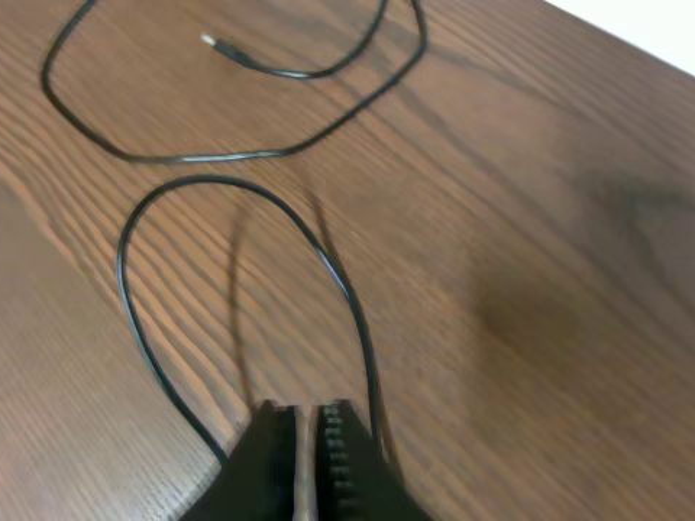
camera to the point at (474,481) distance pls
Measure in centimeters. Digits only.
24.2
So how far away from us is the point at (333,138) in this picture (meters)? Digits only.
0.314
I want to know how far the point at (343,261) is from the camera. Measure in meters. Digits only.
0.285
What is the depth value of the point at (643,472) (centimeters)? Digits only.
24.0
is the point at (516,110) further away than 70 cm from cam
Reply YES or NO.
NO
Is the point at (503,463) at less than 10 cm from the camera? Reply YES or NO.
NO
